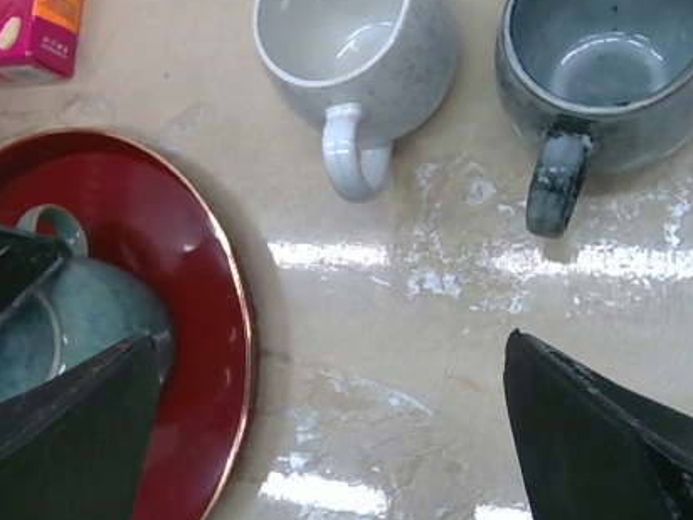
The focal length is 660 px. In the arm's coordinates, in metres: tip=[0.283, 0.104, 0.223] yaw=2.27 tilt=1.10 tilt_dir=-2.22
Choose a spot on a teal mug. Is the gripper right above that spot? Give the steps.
Teal mug: at (91, 307)
Going straight down, the gripper lands at: (492, 369)
Gap right in the picture ≈ -0.189 m
Gap up in the picture ≈ 0.031 m
Picture right, in the arm's axes = (cos(yaw), sin(yaw)) = (cos(2.27), sin(2.27)) = (-0.644, 0.765)
Picture up, in the arm's axes = (-sin(yaw), cos(yaw)) = (-0.765, -0.644)
Move = gap right × picture right + gap up × picture up = -0.189 × (-0.644, 0.765) + 0.031 × (-0.765, -0.644) = (0.098, -0.165) m
Goal = tip + move = (0.283, 0.104) + (0.098, -0.165) = (0.381, -0.061) m
Length of the move = √(0.098² + (-0.165)²) = 0.192 m
Lined up (within 0.02 m)? 0.192 ≥ 0.02, so no
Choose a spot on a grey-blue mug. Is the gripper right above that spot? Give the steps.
Grey-blue mug: at (614, 39)
Going straight down, the gripper lands at: (492, 369)
Gap right in the picture ≈ 0.069 m
Gap up in the picture ≈ 0.159 m
Picture right, in the arm's axes = (cos(yaw), sin(yaw)) = (cos(2.27), sin(2.27)) = (-0.644, 0.765)
Picture up, in the arm's axes = (-sin(yaw), cos(yaw)) = (-0.765, -0.644)
Move = gap right × picture right + gap up × picture up = 0.069 × (-0.644, 0.765) + 0.159 × (-0.765, -0.644) = (-0.166, -0.050) m
Goal = tip + move = (0.283, 0.104) + (-0.166, -0.050) = (0.117, 0.054) m
Length of the move = √((-0.166)² + (-0.050)²) = 0.173 m
Lined up (within 0.02 m)? 0.173 ≥ 0.02, so no
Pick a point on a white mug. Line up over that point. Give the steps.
White mug: at (357, 37)
Going straight down, the gripper lands at: (492, 369)
Gap right in the picture ≈ -0.064 m
Gap up in the picture ≈ 0.186 m
Picture right, in the arm's axes = (cos(yaw), sin(yaw)) = (cos(2.27), sin(2.27)) = (-0.644, 0.765)
Picture up, in the arm's axes = (-sin(yaw), cos(yaw)) = (-0.765, -0.644)
Move = gap right × picture right + gap up × picture up = -0.064 × (-0.644, 0.765) + 0.186 × (-0.765, -0.644) = (-0.101, -0.169) m
Goal = tip + move = (0.283, 0.104) + (-0.101, -0.169) = (0.182, -0.065) m
Length of the move = √((-0.101)² + (-0.169)²) = 0.197 m
Lined up before moving (within 0.02 m)? 0.197 ≥ 0.02, so no
